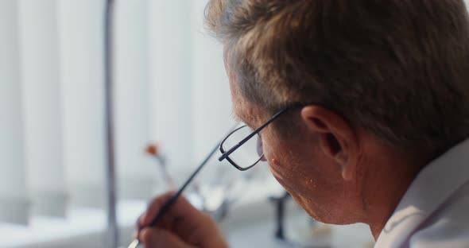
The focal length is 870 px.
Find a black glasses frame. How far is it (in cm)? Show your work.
Position in the image: (250, 136)
Endpoints: (218, 160), (301, 103)
Size in the image = √((301 - 218)² + (160 - 103)²) = 101 px
Physical size ≈ 8.0 cm
Distance = focal length × physical size / size in the image = 870 × 8.0 / 101 = 68.9 cm
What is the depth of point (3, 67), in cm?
92.3
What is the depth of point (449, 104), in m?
0.618
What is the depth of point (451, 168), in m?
0.621
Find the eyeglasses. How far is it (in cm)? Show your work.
Position in the image: (246, 144)
Endpoints: (219, 160), (300, 103)
Size in the image = √((300 - 219)² + (160 - 103)²) = 99 px
Physical size ≈ 8.5 cm
Distance = focal length × physical size / size in the image = 870 × 8.5 / 99 = 74.7 cm
